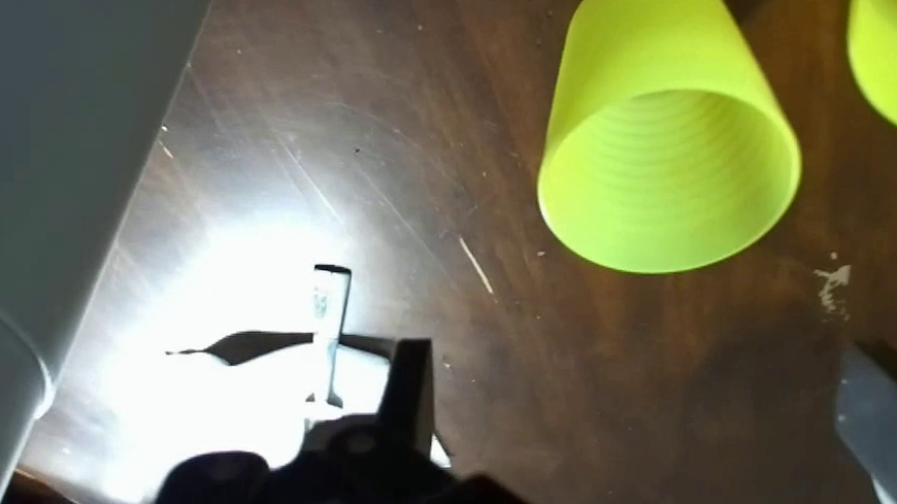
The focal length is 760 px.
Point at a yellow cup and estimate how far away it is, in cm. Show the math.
Pixel: (668, 178)
Edge pixels: (580, 4), (713, 261)
Size in the image = sqrt((713 - 580)**2 + (261 - 4)**2) = 289 px
Actual size ~ 9.8 cm
Depth = focal length * actual size / size in the image = 760 * 9.8 / 289 = 25.8 cm
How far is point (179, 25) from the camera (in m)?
0.23
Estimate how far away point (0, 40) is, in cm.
17.0
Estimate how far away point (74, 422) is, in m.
0.54
